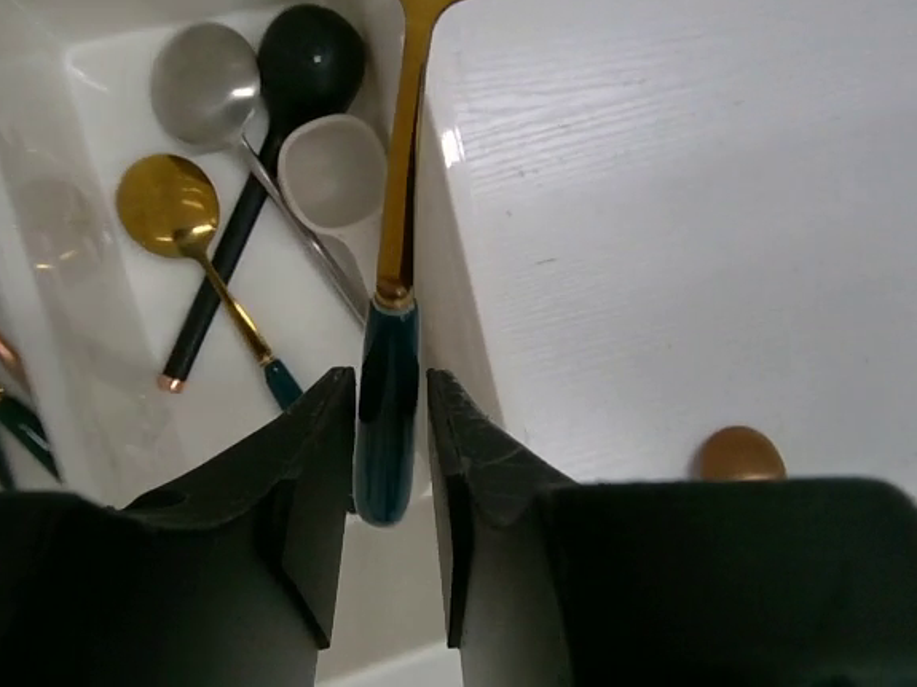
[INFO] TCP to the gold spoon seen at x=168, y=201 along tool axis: 11.7cm
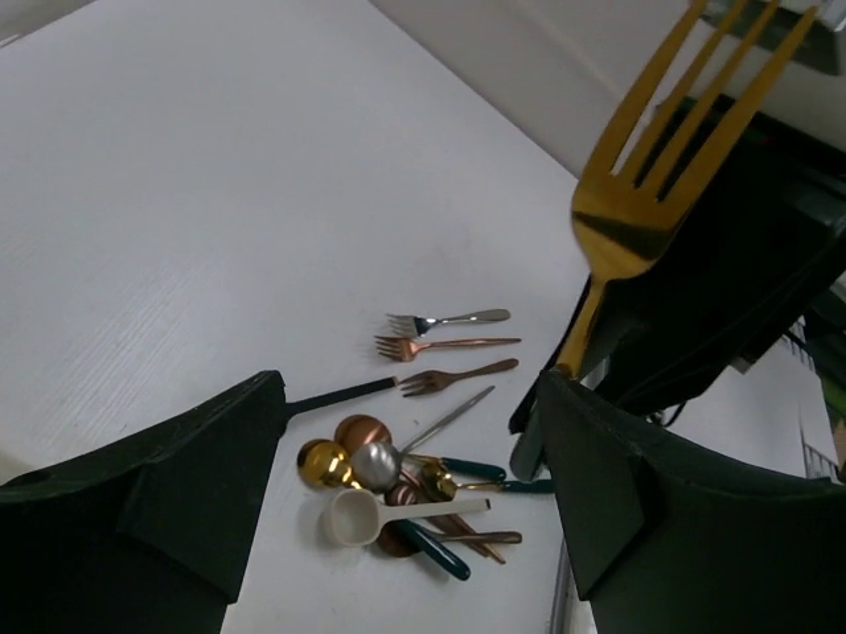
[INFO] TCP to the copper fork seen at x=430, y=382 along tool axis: 21.0cm
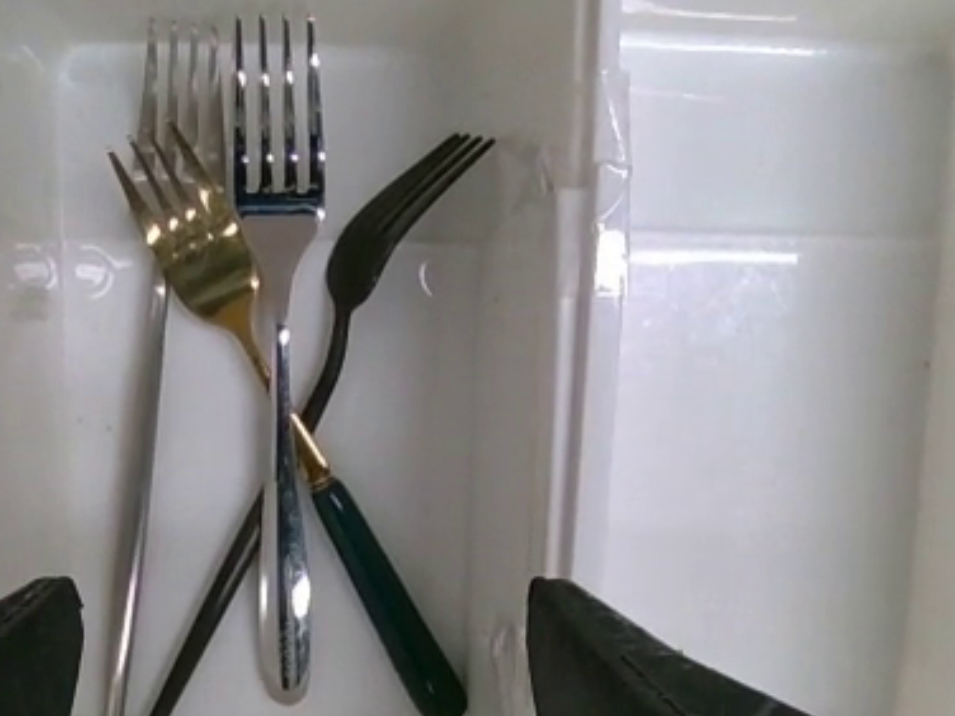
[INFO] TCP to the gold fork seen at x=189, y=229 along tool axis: 15.2cm
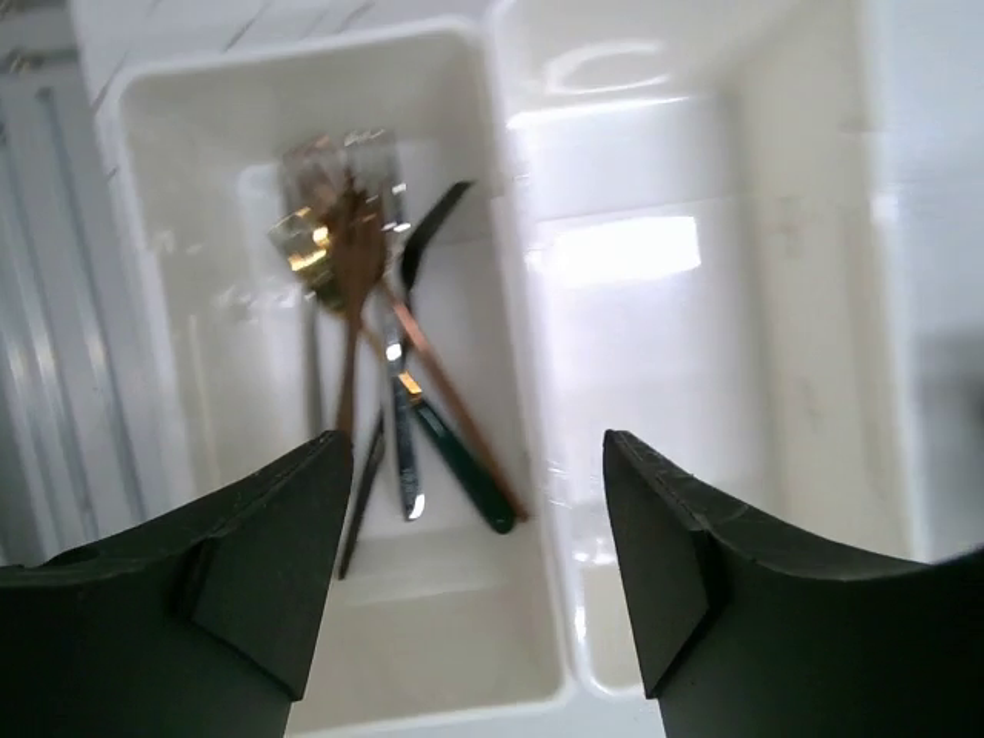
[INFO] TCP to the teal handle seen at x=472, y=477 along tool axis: 7.4cm
